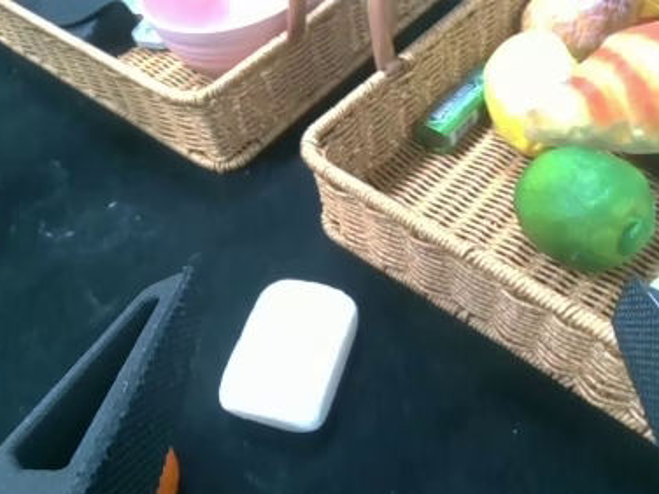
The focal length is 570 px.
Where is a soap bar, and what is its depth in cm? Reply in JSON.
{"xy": [283, 375], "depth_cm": 31.1}
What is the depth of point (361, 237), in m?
0.356
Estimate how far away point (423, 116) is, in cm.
40.2
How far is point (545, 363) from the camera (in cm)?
30.6
